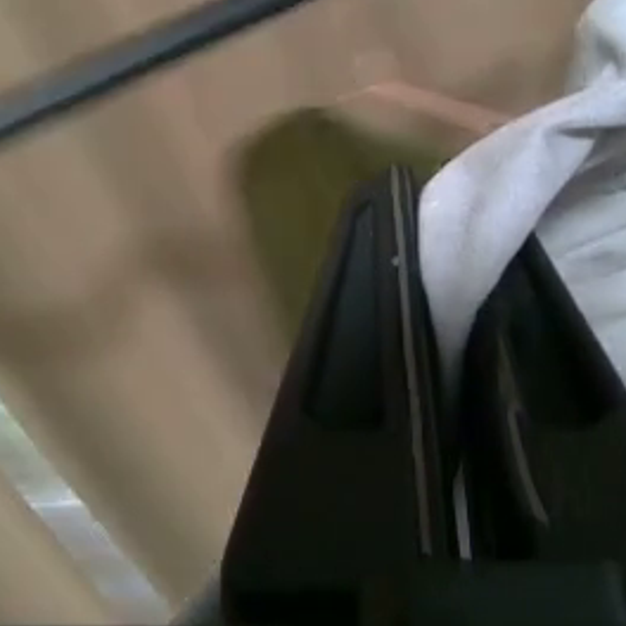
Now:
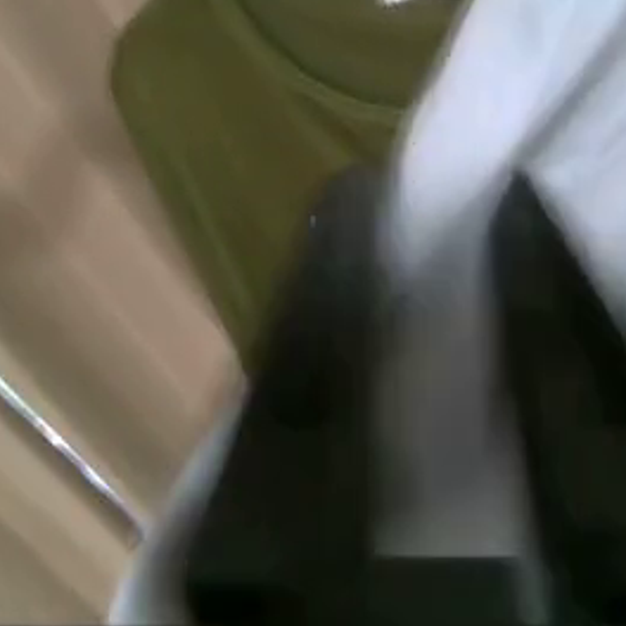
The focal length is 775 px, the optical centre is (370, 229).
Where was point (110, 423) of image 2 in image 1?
[132, 530]
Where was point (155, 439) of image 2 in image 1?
[172, 548]
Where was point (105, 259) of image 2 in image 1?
[149, 372]
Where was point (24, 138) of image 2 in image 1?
[91, 257]
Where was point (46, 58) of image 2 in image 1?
[120, 185]
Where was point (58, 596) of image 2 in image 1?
out of view
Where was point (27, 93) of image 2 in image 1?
[99, 216]
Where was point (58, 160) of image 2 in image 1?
[119, 278]
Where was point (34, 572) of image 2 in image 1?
out of view
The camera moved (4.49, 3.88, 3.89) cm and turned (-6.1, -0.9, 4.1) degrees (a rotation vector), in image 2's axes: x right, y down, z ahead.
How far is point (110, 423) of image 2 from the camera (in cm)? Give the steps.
Same point in image 1: (132, 530)
Lens distortion: small
Without the rotation = (132, 530) rotated by (6.1, 0.9, -4.1) degrees = (172, 452)
Parallax in x = 172 - 110 = 62 px
Pixels from centre = 172 - 370 = -198 px
Depth = (focal length × move right - pixels from centre × move ahead) / parallax = (775 × 4.49 - (-198) × 3.89) / 62 = (3479.75 - (-770.22)) / 62 = 4249.97 / 62 = 68.5 cm
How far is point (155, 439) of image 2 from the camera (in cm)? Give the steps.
Same point in image 1: (172, 548)
Lens distortion: small
Without the rotation = (172, 548) rotated by (6.1, 0.9, -4.1) degrees = (212, 466)
Parallax in x = 212 - 155 = 57 px
Pixels from centre = 212 - 370 = -158 px
Depth = (focal length × move right - pixels from centre × move ahead) / parallax = (775 × 4.49 - (-158) × 3.89) / 57 = (3479.75 - (-614.62)) / 57 = 4094.37 / 57 = 71.8 cm
